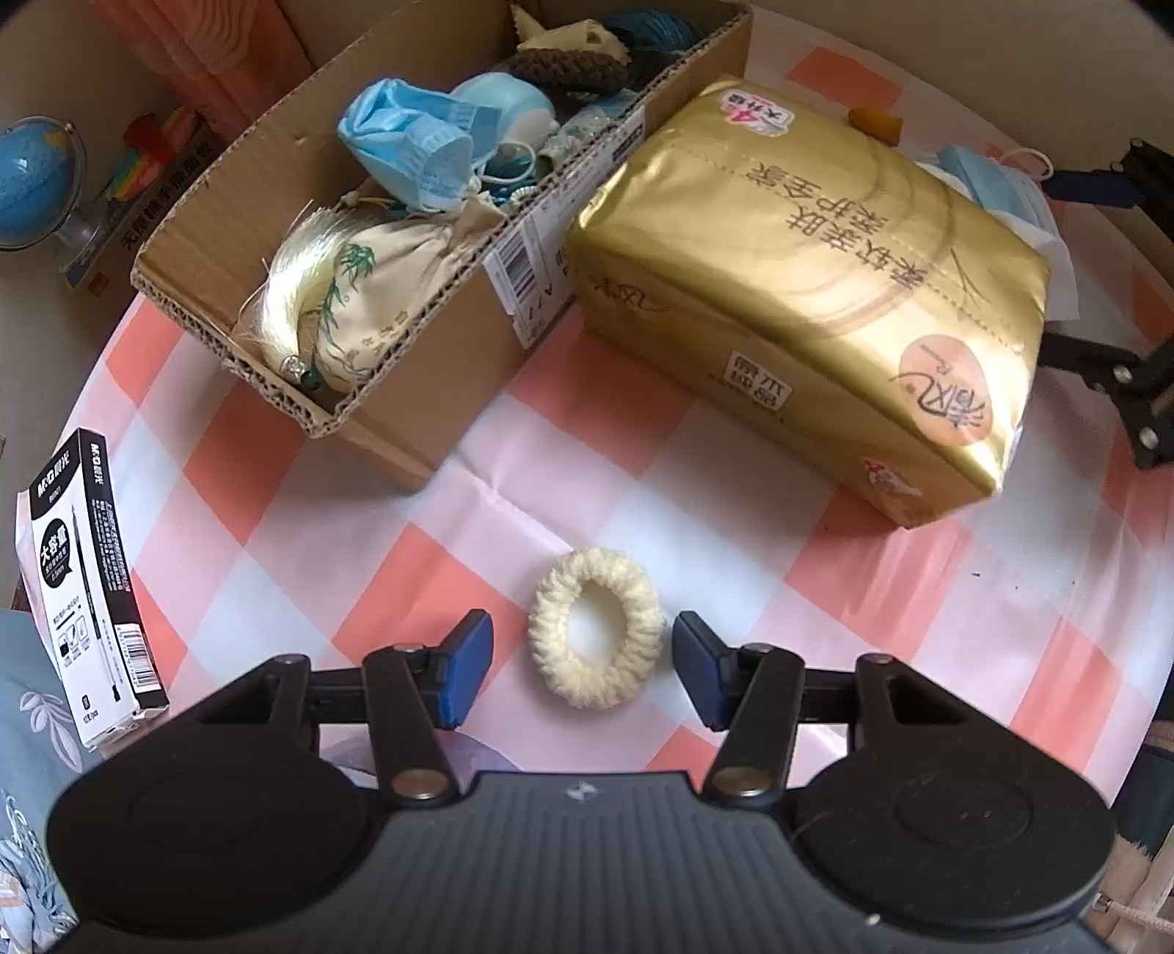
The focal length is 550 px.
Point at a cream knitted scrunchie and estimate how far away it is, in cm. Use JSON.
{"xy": [588, 683], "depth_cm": 15.5}
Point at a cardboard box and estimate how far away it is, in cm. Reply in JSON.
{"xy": [412, 412], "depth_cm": 14.2}
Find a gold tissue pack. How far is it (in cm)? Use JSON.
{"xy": [808, 279], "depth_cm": 12.1}
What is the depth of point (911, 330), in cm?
11.6
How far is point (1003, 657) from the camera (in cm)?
14.9
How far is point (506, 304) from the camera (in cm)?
14.9
